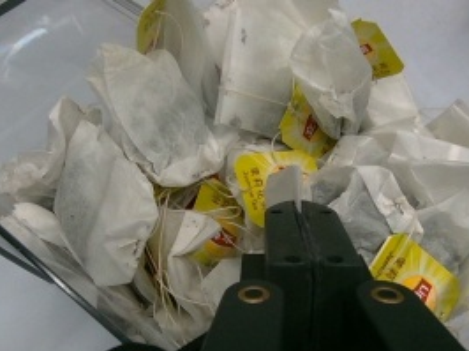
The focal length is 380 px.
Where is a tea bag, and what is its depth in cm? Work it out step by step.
Pixel: (104, 203)
Opposite edges: (88, 274), (121, 151)
Span in the image = √((121 − 88)² + (274 − 151)²) = 127 px
Physical span ≈ 4.2 cm
Depth = focal length × physical span ÷ span in the image = 380 × 4.2 ÷ 127 = 12.6 cm
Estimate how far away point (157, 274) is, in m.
0.119
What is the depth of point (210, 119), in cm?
14.0
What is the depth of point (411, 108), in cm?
15.5
